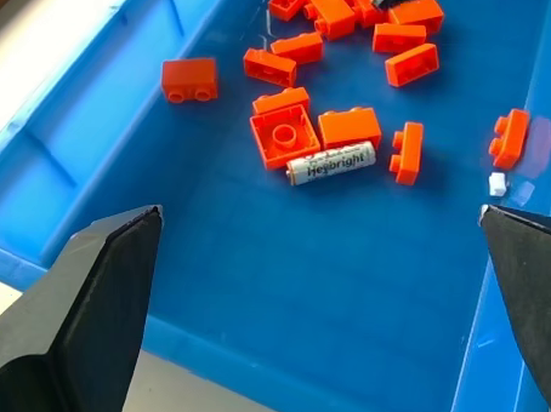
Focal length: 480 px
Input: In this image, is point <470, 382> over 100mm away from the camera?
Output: Yes.
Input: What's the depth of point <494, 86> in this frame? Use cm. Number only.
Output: 26.8
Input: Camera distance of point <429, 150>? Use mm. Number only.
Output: 252
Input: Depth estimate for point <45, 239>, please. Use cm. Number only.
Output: 23.1
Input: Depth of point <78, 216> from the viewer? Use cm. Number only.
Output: 24.1
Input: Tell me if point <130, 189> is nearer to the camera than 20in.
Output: Yes.
